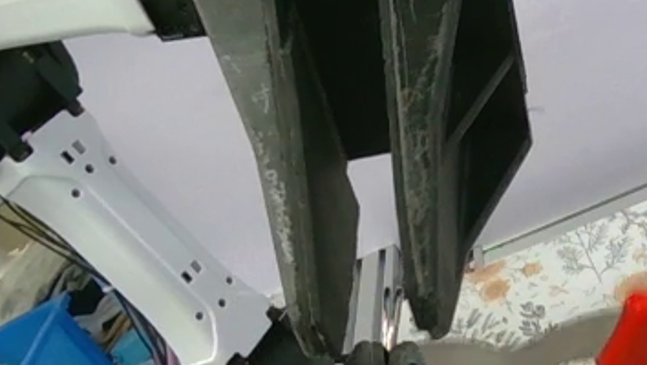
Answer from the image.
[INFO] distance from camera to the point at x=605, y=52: 74.9 centimetres.
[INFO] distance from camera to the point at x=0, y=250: 141.8 centimetres.
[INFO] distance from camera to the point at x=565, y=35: 74.7 centimetres.
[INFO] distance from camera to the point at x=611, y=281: 62.8 centimetres.
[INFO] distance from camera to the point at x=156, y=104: 83.4 centimetres.
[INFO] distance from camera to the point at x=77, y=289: 99.8 centimetres.
